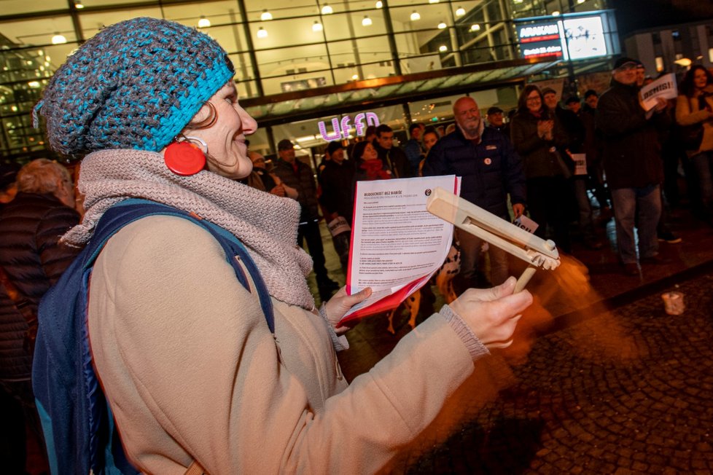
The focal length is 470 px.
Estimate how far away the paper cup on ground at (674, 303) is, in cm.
409.4
